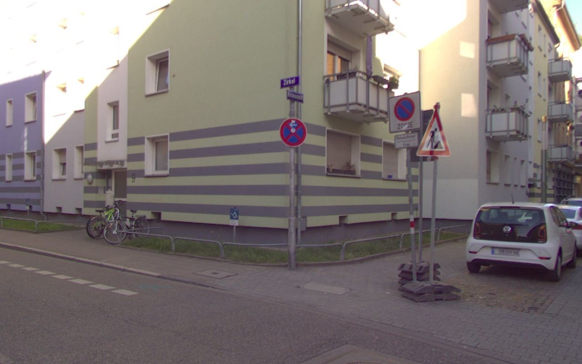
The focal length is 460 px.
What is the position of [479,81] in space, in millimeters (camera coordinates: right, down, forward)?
(7155, -3741, 18423)

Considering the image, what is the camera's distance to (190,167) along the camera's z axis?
13.9 meters

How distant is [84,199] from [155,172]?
13.8ft

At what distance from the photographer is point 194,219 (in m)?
13.8

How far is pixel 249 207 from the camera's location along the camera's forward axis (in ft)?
40.9

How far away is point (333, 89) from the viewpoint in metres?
13.2

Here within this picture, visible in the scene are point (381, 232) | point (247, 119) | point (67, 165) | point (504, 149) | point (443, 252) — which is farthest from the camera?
point (504, 149)

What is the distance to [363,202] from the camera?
1534 centimetres

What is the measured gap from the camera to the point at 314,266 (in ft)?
31.9

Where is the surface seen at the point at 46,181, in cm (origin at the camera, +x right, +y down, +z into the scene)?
(-1103, -4, 1954)

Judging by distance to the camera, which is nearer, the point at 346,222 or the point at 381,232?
the point at 346,222

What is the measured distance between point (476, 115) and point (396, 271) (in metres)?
10.5

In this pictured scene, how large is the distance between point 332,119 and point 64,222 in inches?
496

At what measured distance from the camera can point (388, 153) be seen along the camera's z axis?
17.8 metres

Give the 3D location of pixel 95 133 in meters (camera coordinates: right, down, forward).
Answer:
(-7.65, -1.83, 17.16)

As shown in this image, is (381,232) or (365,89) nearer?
(365,89)

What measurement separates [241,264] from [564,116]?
29.3 meters

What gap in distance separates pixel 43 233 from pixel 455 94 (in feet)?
54.5

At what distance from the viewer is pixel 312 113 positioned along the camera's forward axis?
12970 millimetres

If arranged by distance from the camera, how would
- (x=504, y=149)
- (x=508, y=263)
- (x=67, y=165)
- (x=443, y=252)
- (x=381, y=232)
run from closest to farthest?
(x=508, y=263) → (x=443, y=252) → (x=381, y=232) → (x=67, y=165) → (x=504, y=149)

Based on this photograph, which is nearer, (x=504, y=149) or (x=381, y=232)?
(x=381, y=232)

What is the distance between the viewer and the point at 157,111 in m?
15.0

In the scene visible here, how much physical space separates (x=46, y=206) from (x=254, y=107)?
12569mm
